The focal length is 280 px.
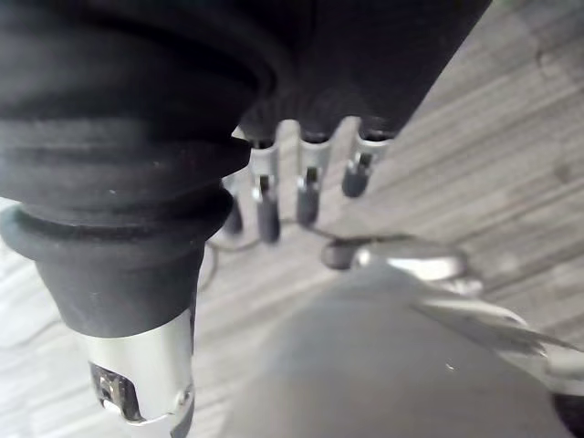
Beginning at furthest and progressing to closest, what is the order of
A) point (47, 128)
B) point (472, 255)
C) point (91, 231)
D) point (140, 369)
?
point (472, 255) > point (140, 369) > point (91, 231) > point (47, 128)

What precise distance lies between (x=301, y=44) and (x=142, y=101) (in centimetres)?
5.8

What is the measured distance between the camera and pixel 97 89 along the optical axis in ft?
0.206

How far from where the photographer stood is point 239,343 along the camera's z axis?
1.952 feet

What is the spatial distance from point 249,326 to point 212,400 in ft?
0.588

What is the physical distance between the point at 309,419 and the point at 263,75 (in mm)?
190

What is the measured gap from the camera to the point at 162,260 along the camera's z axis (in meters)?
0.102

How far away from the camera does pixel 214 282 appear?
62.9 cm

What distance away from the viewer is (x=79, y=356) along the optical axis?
2.311ft

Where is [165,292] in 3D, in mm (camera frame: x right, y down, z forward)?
(-51, 27, 119)

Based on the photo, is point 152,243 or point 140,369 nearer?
point 152,243

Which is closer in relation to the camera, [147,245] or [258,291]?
[147,245]

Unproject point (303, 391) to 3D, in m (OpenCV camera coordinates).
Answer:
(0.013, 0.113, 0.192)

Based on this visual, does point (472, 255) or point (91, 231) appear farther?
point (472, 255)

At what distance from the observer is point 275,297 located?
588mm

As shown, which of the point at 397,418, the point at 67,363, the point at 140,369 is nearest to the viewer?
the point at 140,369

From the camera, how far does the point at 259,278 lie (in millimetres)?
603

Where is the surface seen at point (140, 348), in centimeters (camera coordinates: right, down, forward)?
(-6.8, 5.6, 13.0)

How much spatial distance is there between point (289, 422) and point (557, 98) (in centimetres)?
72.4

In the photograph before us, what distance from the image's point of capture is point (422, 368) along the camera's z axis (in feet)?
0.641

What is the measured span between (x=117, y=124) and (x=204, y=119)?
2.1 cm

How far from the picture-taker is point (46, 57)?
57 millimetres

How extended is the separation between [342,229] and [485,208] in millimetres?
269
